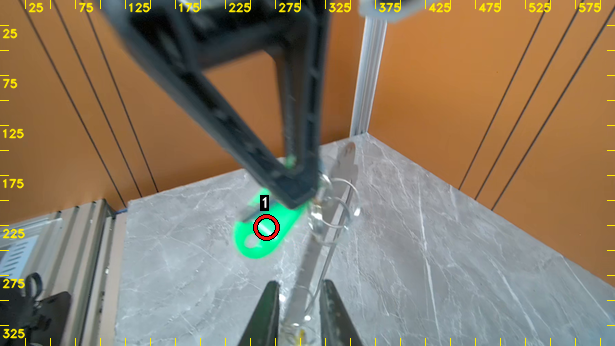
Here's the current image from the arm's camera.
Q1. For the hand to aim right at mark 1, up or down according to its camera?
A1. up

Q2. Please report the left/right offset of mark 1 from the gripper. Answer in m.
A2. 0.012 left

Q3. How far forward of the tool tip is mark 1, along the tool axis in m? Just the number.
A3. 0.012

